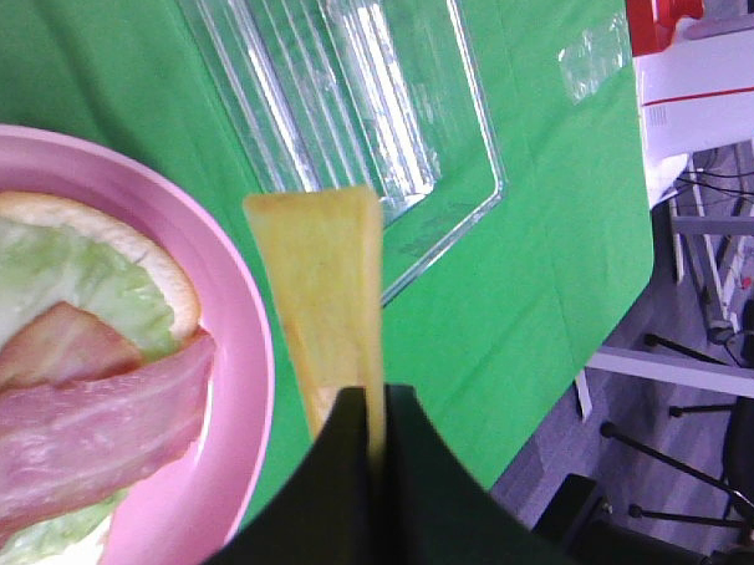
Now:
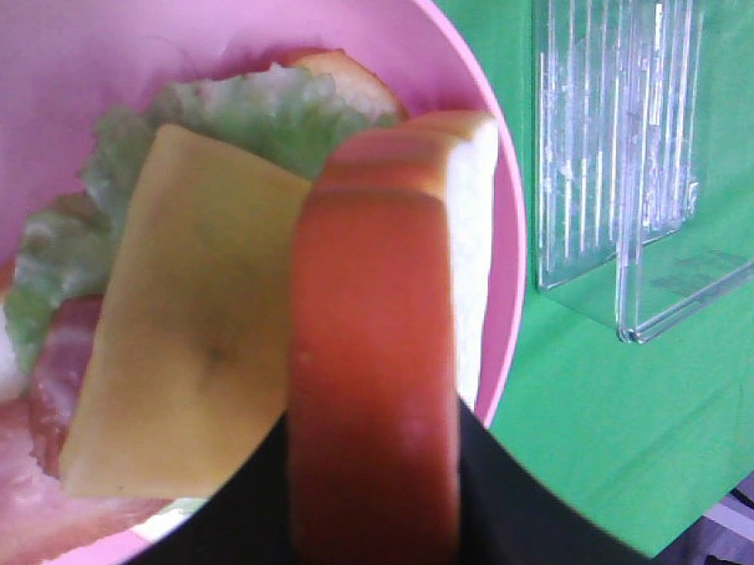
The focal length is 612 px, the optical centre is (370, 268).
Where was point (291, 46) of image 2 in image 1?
out of view
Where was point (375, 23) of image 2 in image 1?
[35, 160]
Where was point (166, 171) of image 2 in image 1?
out of view
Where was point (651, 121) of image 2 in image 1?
[369, 116]
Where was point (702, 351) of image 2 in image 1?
[501, 273]
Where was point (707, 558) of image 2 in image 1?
[673, 413]
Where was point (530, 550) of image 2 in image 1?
on the gripper
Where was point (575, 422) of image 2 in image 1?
[392, 370]
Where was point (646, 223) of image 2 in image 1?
[398, 196]
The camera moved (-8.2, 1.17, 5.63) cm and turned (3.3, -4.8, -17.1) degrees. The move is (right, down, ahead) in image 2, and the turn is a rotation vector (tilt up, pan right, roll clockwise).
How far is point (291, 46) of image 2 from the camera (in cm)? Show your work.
In image 1: out of view, so can't triangulate
Estimated depth ≈ 16.1 cm
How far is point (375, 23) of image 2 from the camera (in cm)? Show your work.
In image 1: (35, 160)
Lens distortion: small
Corrected for the turn = (35, 160) rotated by (-3.3, 4.8, 17.1) degrees = (140, 118)
Disparity in x = 140 − 375 = -235 px
Pixels from centre = 140 − 370 = -230 px
Depth = (focal length × move right − pixels from centre × move ahead) ÷ disparity = (612 × (-8.2) − (-230) × 5.63) ÷ (-235) = (-5018.4 − (-1294.9)) ÷ (-235) = -3723.5 ÷ (-235) = 15.8 cm
